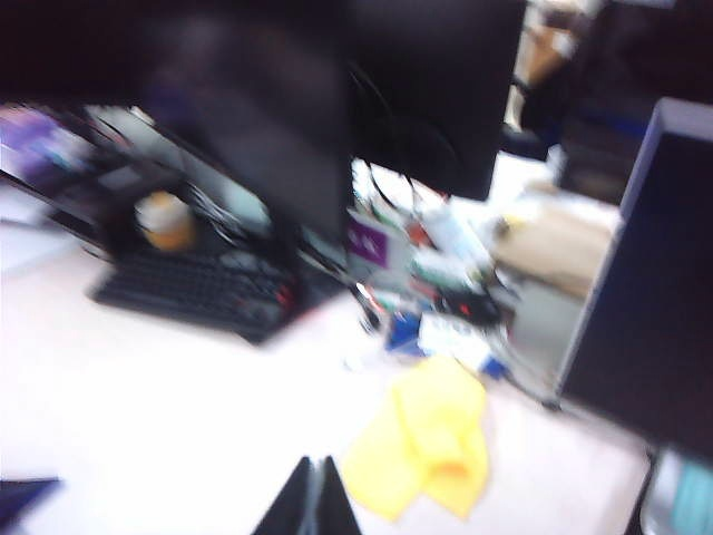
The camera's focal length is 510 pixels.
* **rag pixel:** (429, 453)
